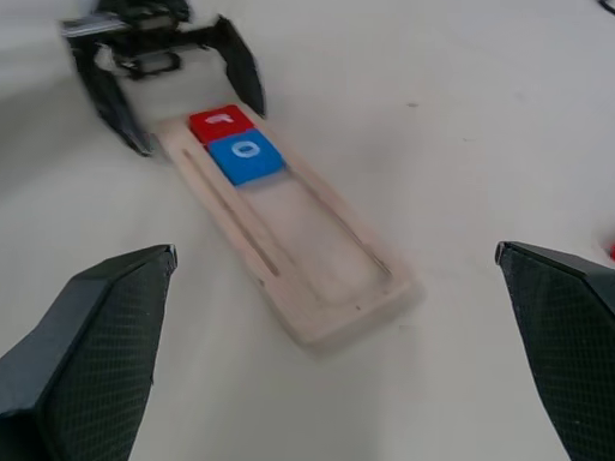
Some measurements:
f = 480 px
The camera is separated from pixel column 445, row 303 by 9 inches.
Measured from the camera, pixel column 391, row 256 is 9 inches away.
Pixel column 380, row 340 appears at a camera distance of 8 inches.
